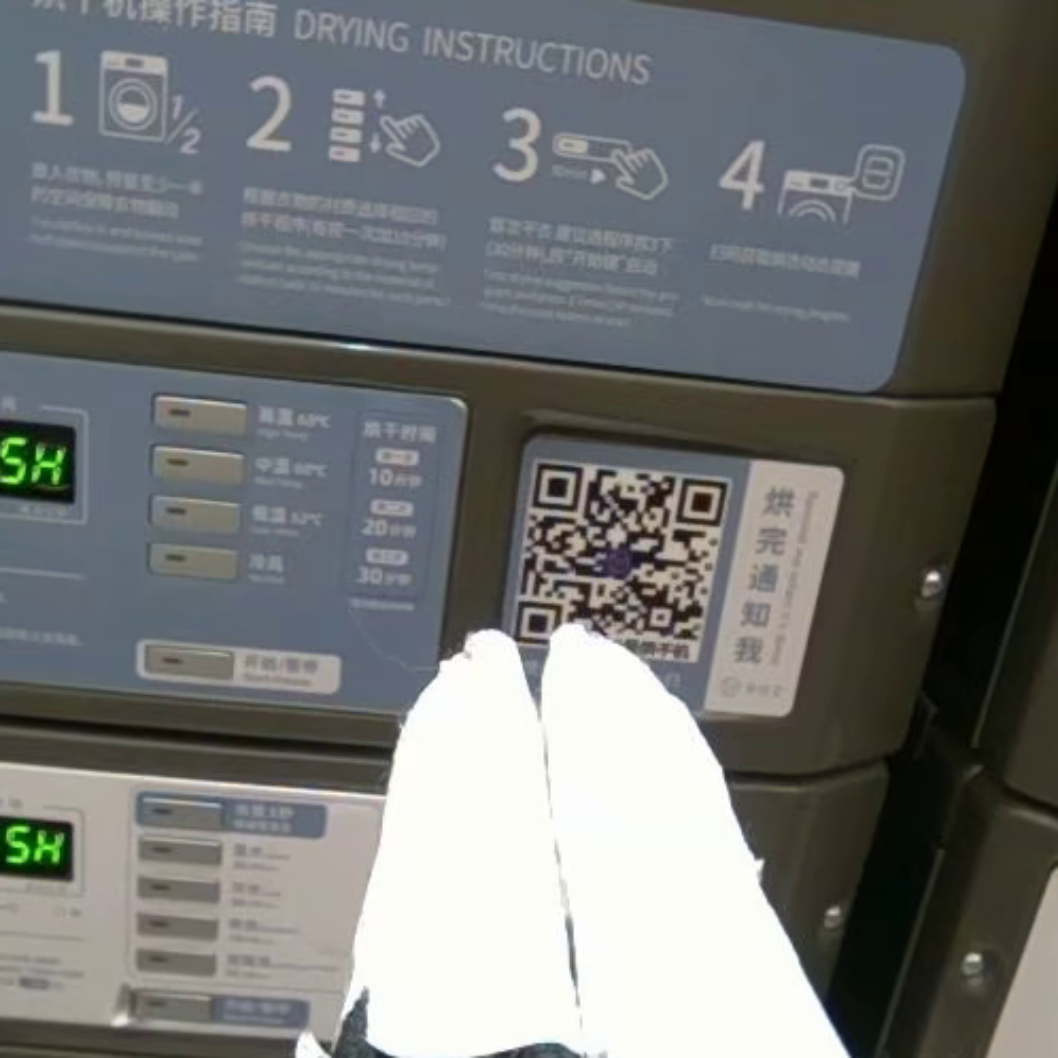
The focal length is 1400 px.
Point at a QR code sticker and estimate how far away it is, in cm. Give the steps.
Pixel: (619, 536)
Edge pixels: (522, 546), (717, 574)
Size in pixels = √((717 - 522)² + (574 - 546)²) = 197 px
Physical size ≈ 6.3 cm
Distance from the camera = focal length × physical size / size in pixels = 1400 × 6.3 / 197 = 44.8 cm
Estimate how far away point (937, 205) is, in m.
0.396
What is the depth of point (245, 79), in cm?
37.3
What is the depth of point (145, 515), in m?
0.423
